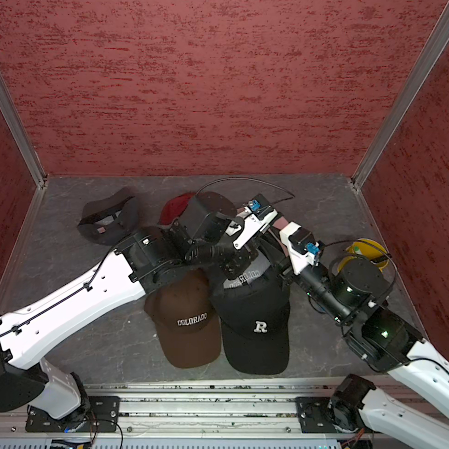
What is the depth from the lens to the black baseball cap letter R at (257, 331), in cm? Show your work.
Edge pixels: (223, 331), (291, 331)
Real size ≈ 18.1 cm
Size in pixels = 291 − 223 = 68 px
Focal length ≈ 330 px
Depth = focal length × real size ÷ size in pixels = 330 × 18.1 ÷ 68 = 87.8 cm
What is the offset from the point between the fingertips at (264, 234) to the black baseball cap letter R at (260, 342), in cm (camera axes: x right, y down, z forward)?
3.4, 29.0, 18.8
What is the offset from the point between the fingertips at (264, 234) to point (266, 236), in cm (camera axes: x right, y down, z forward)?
-0.2, 0.3, -2.5
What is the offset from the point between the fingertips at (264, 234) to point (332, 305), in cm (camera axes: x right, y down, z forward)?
8.6, 10.9, -11.1
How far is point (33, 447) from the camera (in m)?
0.72
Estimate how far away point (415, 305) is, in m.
0.97
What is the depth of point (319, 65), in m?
0.93
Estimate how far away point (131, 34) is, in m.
0.86
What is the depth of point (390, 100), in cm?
103.0
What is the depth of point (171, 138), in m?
1.12
